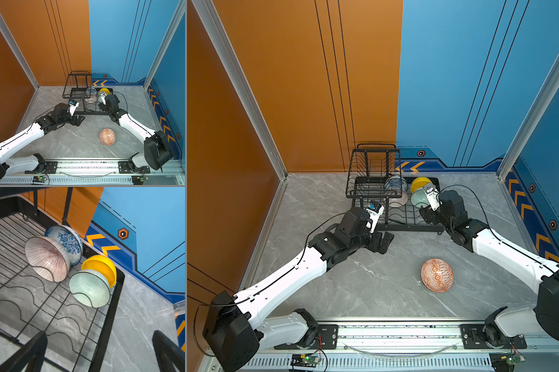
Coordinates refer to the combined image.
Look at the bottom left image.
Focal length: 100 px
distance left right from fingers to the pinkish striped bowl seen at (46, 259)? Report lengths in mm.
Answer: Left 152 mm
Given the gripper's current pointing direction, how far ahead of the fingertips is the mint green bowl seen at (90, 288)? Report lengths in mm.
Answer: 200 mm
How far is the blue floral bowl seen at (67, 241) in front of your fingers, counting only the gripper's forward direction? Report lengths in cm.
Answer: 28.7 cm
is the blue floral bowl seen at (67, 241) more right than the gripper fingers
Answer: No
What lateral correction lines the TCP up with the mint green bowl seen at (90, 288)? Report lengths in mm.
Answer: Left 31 mm
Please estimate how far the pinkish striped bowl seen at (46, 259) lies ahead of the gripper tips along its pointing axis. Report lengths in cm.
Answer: 22.5 cm
